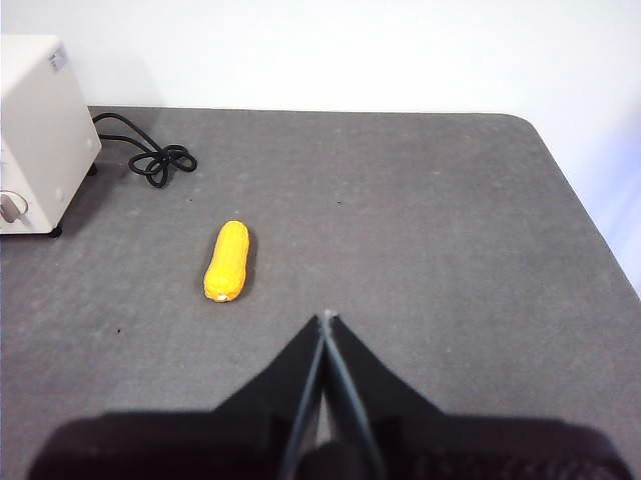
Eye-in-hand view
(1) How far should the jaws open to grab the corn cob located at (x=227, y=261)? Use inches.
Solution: 1.7 in
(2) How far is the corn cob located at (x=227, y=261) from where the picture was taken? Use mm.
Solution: 535 mm
